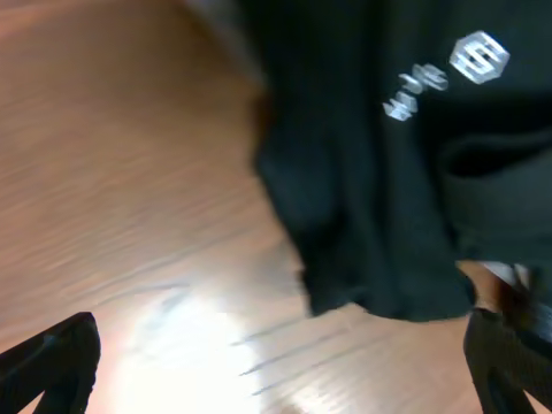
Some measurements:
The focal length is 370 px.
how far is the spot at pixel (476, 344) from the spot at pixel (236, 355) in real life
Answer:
Roughly 18.9 centimetres
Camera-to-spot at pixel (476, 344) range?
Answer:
Roughly 8.9 centimetres
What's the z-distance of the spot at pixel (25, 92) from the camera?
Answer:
Roughly 22.2 centimetres
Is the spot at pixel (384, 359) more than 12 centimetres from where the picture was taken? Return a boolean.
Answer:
True
